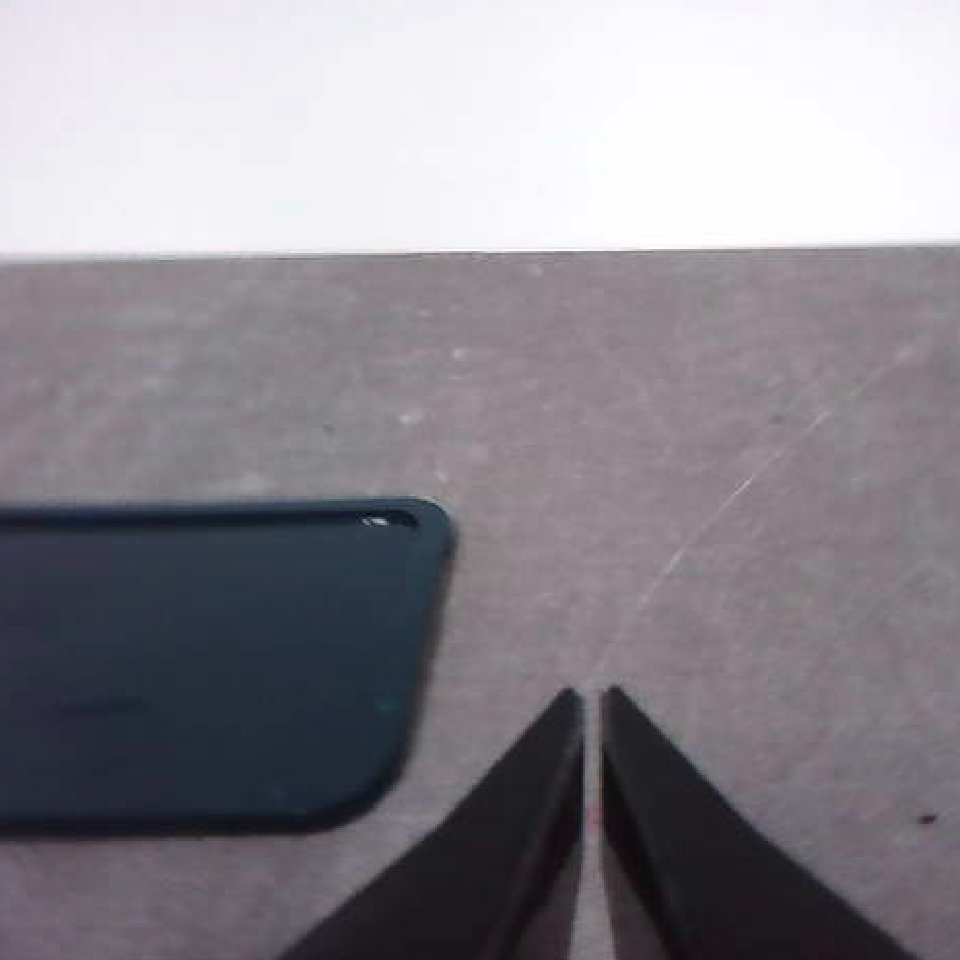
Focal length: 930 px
1. Give me the depth of the black tray at [139, 662]. Report lengths in inches. Answer in JSON.
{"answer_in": 12.4}
2. Lateral shift needed to align the end effector with the black tray at [139, 662] (inches)? Answer in JSON. Positive means right.
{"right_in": -6.0}
